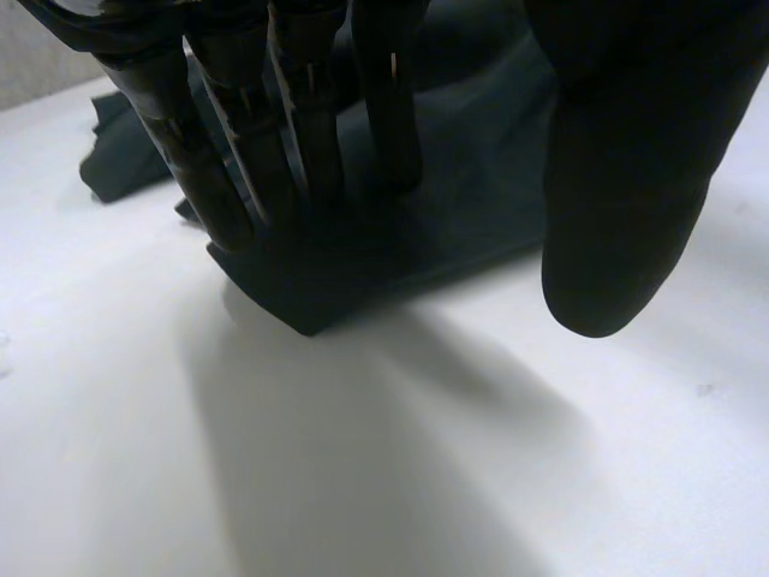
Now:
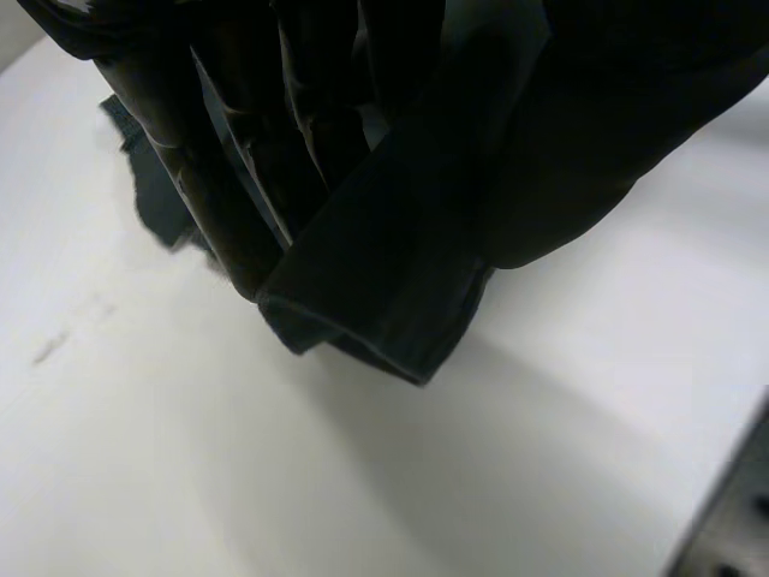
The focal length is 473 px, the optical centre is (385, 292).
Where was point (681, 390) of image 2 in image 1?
out of view
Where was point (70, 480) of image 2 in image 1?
out of view
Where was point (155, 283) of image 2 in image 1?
[85, 354]
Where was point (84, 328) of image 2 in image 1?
out of view
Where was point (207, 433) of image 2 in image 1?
out of view
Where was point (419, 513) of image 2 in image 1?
out of view
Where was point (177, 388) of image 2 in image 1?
out of view
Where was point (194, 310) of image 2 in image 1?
[106, 425]
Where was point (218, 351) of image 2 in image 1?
[97, 525]
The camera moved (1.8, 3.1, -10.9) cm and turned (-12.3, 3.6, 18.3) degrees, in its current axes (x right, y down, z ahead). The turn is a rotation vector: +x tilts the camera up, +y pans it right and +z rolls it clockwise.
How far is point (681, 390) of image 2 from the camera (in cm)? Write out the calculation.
Same point in image 1: out of view, so can't triangulate
Estimated depth ≈ 17.7 cm
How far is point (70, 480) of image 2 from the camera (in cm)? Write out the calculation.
Same point in image 1: out of view, so can't triangulate
Estimated depth ≈ 24.6 cm
